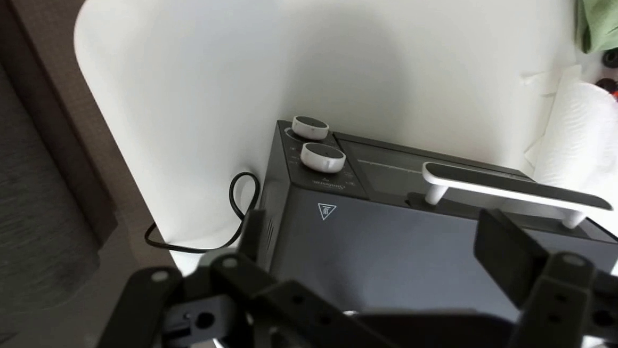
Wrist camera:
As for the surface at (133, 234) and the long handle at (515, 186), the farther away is the surface at (133, 234).
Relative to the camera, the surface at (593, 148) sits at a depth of 21.4in.
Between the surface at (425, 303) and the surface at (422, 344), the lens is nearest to the surface at (422, 344).
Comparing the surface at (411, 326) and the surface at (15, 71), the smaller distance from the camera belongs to the surface at (411, 326).
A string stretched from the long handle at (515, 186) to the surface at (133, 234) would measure 50.3in.
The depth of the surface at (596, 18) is 19.8in.
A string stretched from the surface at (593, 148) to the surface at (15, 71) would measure 47.2in.
